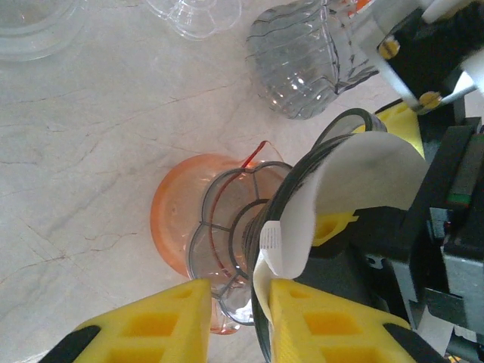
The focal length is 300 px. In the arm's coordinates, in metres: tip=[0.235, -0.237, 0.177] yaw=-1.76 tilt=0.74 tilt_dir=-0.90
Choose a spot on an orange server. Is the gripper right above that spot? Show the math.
Orange server: at (170, 219)
Where the gripper would land: (240, 294)
Error right in the image: about 0.028 m (as if seen from straight overhead; perspective puts the point's pixel left of the landing spot)
Error up in the image: about 0.019 m
Image right, in the arm's axes = (cos(yaw), sin(yaw)) = (cos(-1.76), sin(-1.76)) = (-0.188, -0.982)
Image up, in the arm's axes = (-sin(yaw), cos(yaw)) = (0.982, -0.188)
Move = error right * image right + error up * image up = 0.028 * (-0.188, -0.982) + 0.019 * (0.982, -0.188) = (0.013, -0.031) m
New position = tip + move = (0.235, -0.237) + (0.013, -0.031) = (0.248, -0.268) m
Distance to move = sqrt(0.013^2 + (-0.031)^2) = 0.034 m
Lined up (within 0.02 m)? 0.034 >= 0.02, so no
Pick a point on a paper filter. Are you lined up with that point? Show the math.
Paper filter: at (355, 182)
Where the gripper would land: (240, 294)
Error right in the image: about 0.051 m
Error up in the image: about 0.037 m
Image right, in the arm's axes = (cos(yaw), sin(yaw)) = (cos(-1.76), sin(-1.76)) = (-0.188, -0.982)
Image up, in the arm's axes = (-sin(yaw), cos(yaw)) = (0.982, -0.188)
Move = error right * image right + error up * image up = 0.051 * (-0.188, -0.982) + 0.037 * (0.982, -0.188) = (0.027, -0.057) m
New position = tip + move = (0.235, -0.237) + (0.027, -0.057) = (0.262, -0.294) m
Distance to move = sqrt(0.027^2 + (-0.057)^2) = 0.063 m
Lined up (within 0.02 m)? 0.063 >= 0.02, so no
